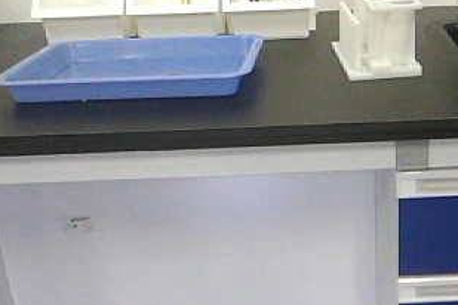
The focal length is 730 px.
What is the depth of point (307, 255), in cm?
131.2
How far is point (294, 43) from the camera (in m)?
1.211
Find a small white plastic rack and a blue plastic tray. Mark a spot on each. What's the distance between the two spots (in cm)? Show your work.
Small white plastic rack: at (375, 48), depth ≈ 100.8 cm
Blue plastic tray: at (36, 80), depth ≈ 101.7 cm
Gap in the image plane ≈ 47.1 cm
Depth gap = 101.7 - 100.8 = 0.9 cm
Total distance = sqrt(gap in the image plane^2 + depth gap^2) = sqrt(47.1^2 + 0.9^2) = 47.1 cm
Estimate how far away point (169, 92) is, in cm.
93.1
